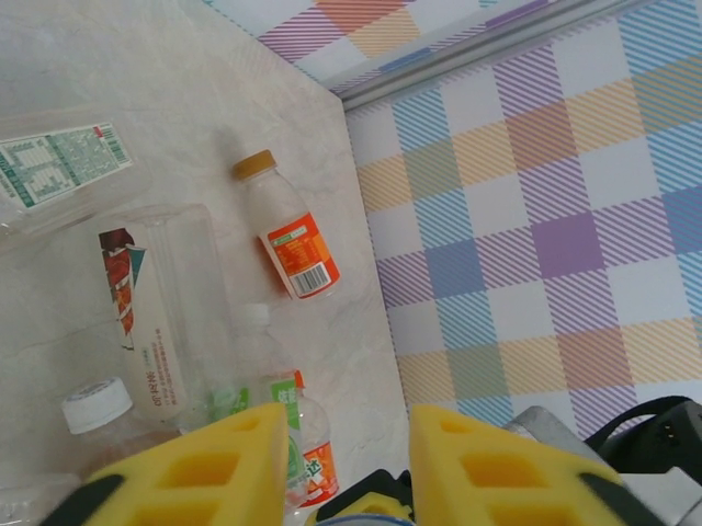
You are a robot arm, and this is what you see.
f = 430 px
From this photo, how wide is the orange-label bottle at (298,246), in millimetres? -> About 50 mm.
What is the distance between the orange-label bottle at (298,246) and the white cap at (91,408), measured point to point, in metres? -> About 0.24 m.
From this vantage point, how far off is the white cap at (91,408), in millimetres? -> About 215 mm.
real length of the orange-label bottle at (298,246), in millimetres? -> About 73 mm.
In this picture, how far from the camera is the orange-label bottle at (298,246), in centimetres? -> About 42 cm.
